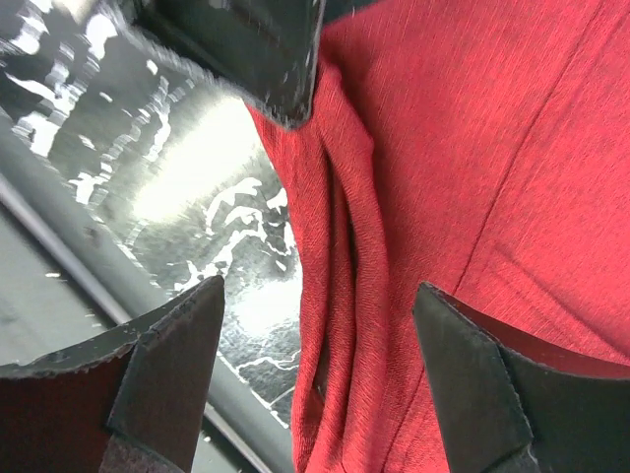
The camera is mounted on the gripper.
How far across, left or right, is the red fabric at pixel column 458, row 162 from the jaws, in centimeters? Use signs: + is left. -6.8
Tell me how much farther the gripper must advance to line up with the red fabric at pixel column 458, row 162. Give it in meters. 0.065
